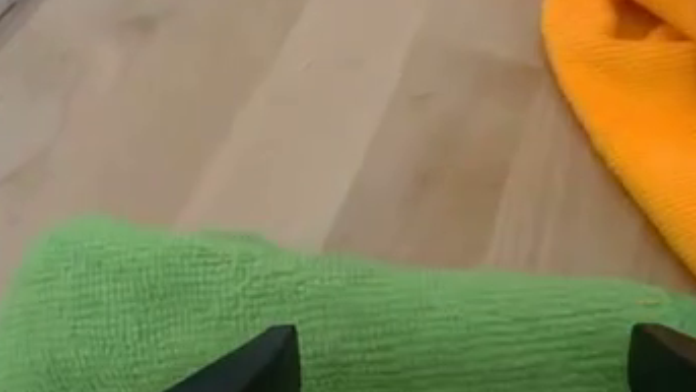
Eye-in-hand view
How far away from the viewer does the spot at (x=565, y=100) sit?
Looks like 240 mm.
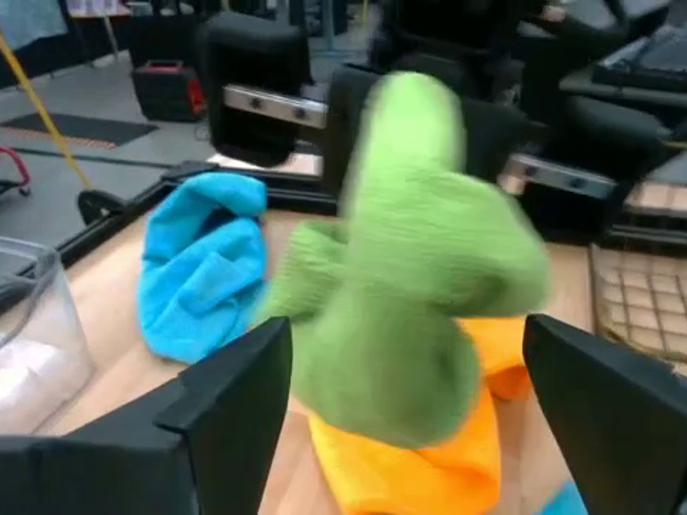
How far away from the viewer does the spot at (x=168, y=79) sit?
Looks like 3499 mm.
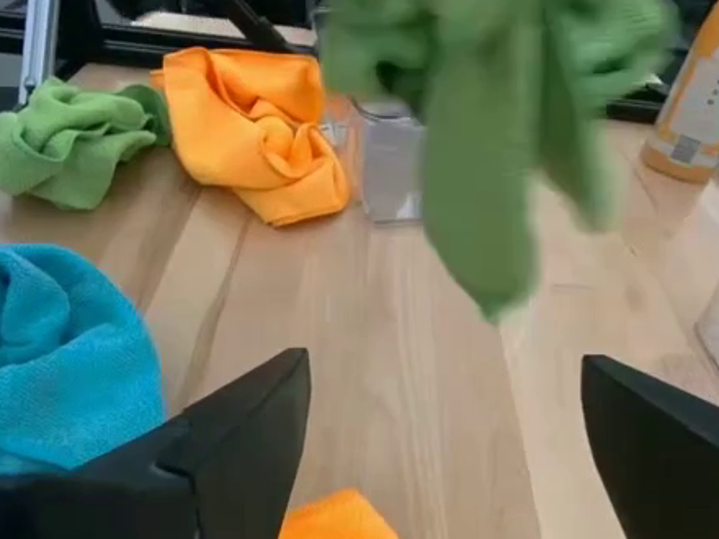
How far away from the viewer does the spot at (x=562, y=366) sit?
Looks like 330 mm.
